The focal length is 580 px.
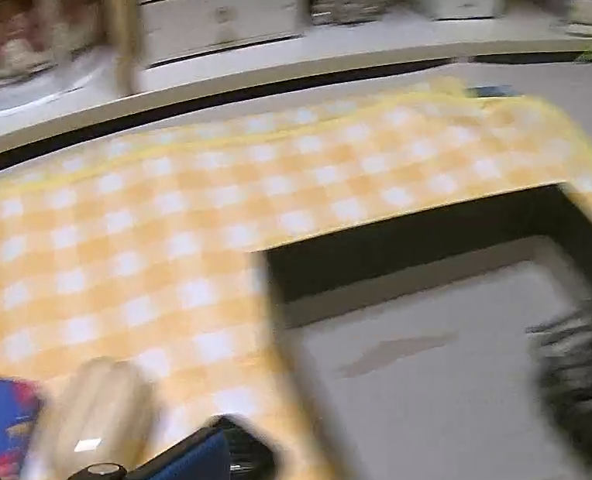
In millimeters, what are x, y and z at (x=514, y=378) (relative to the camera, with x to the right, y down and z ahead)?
(124, 80, 309)

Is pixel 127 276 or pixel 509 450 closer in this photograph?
pixel 509 450

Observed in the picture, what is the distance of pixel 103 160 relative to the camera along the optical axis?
43.5 cm

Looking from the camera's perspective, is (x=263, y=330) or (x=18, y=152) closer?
(x=263, y=330)

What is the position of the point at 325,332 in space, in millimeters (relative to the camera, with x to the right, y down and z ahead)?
(17, 54, 335)

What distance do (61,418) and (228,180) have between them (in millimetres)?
222

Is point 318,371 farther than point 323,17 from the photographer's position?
No

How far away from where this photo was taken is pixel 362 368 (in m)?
0.32

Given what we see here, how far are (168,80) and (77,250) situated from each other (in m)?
0.24

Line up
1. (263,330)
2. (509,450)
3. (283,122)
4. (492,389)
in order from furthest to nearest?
1. (283,122)
2. (263,330)
3. (492,389)
4. (509,450)

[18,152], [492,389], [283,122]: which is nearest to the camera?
[492,389]

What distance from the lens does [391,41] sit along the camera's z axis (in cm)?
61.0

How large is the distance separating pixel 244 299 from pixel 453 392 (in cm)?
13.7

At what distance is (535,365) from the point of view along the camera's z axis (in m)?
0.32

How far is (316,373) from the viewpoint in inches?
12.44

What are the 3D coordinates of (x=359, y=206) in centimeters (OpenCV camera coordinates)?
(4.6, -2.4, 41.7)

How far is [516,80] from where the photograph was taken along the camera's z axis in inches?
23.56

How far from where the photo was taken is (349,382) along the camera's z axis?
0.31 meters

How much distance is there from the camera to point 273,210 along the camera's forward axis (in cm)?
41.0

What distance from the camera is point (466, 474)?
0.27 meters

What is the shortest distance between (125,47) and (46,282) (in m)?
0.24

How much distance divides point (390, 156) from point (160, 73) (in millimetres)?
260

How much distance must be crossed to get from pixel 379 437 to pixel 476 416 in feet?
0.18
